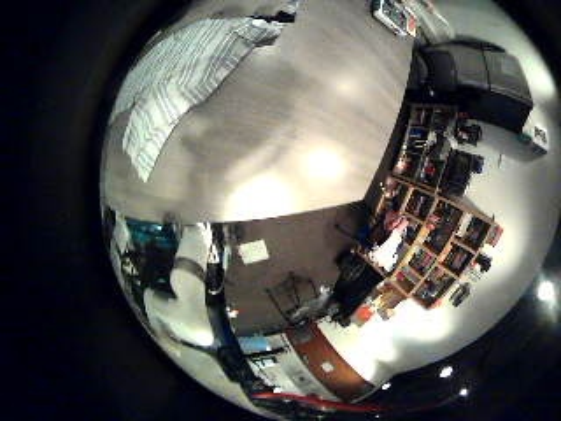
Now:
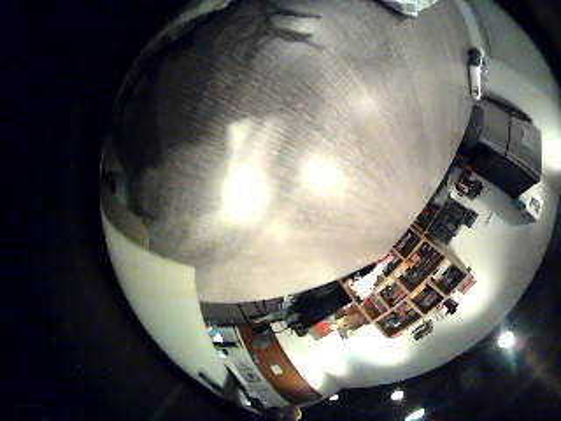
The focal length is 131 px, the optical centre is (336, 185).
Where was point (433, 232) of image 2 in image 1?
[445, 188]
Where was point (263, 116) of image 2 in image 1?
[218, 104]
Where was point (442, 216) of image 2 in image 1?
[449, 169]
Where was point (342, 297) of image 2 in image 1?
[374, 276]
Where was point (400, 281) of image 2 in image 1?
[426, 247]
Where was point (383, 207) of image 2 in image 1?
[303, 133]
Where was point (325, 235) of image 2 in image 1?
[261, 151]
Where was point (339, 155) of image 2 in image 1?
[247, 106]
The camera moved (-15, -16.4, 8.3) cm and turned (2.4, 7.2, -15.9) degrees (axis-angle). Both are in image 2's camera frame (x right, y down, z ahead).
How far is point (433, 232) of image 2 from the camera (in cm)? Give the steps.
Same point in image 1: (445, 188)
Lens distortion: too large to triangulate
Depth: about 153.9 cm
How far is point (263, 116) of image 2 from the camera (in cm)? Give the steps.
Same point in image 1: (218, 104)
Lens distortion: too large to triangulate
Depth: about 6.1 cm
